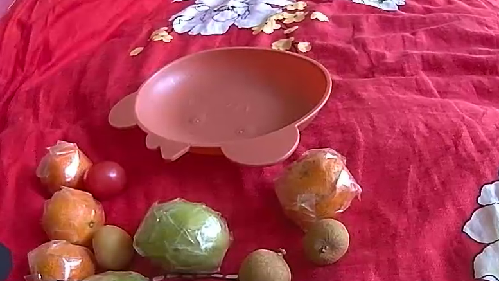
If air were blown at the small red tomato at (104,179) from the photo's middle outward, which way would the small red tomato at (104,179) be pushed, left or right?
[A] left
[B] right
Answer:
A
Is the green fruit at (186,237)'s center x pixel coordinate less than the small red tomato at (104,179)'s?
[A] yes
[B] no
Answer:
B
